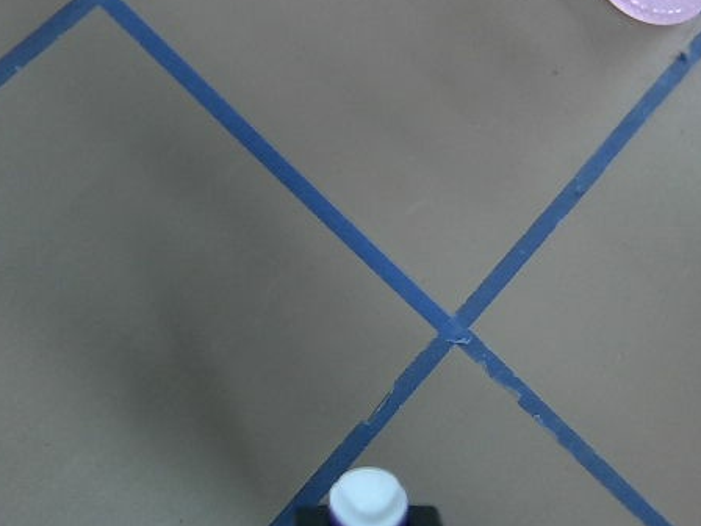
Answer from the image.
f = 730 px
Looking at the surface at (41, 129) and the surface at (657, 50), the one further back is the surface at (657, 50).
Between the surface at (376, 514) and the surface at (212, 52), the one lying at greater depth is the surface at (212, 52).
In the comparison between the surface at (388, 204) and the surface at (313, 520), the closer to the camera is the surface at (313, 520).
